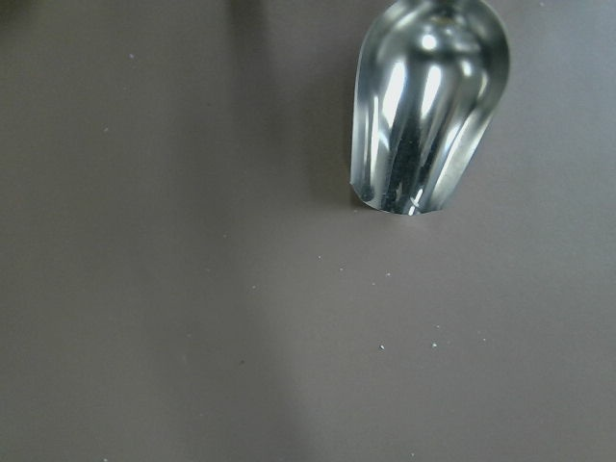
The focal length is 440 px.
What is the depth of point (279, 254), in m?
0.34
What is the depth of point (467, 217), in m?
0.34
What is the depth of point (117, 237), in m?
0.33
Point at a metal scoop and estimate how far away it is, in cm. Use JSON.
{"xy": [433, 71], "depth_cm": 30.1}
